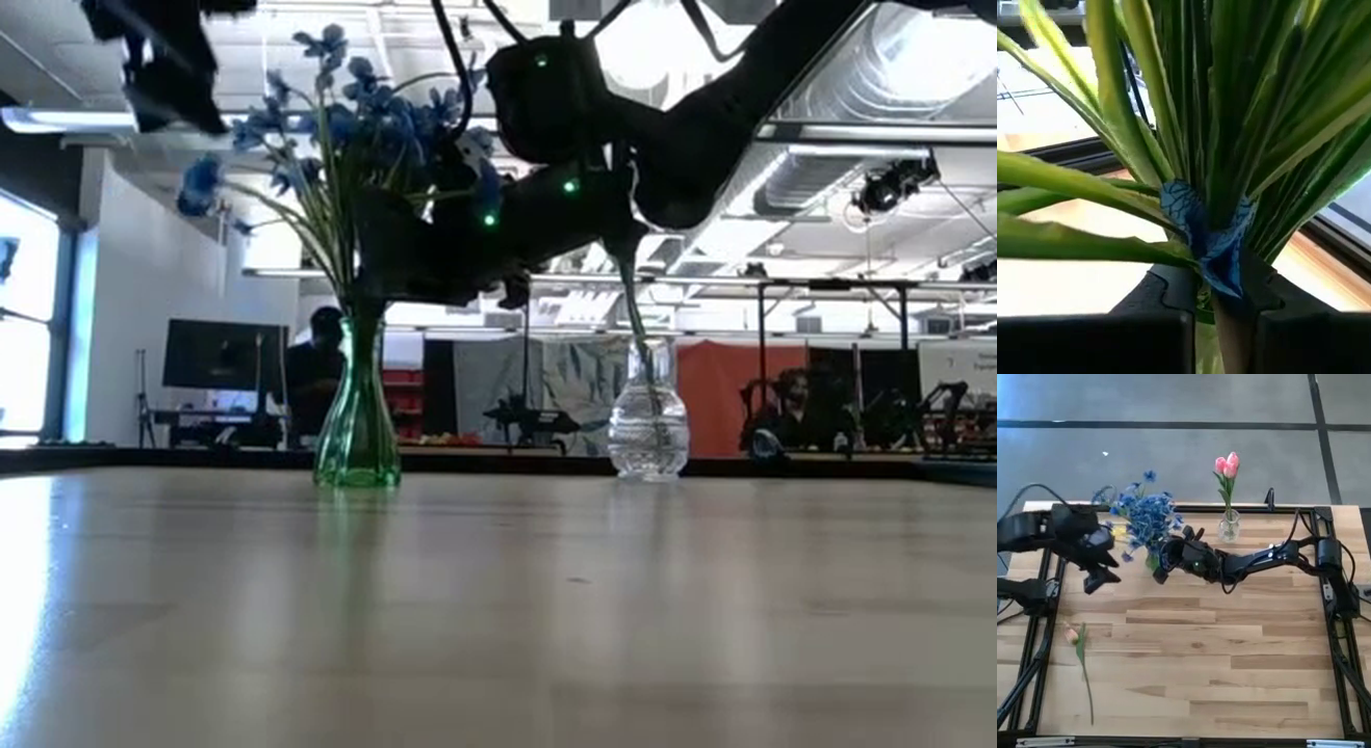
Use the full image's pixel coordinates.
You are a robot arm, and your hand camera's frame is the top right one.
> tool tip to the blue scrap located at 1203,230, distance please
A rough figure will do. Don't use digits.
Two centimetres
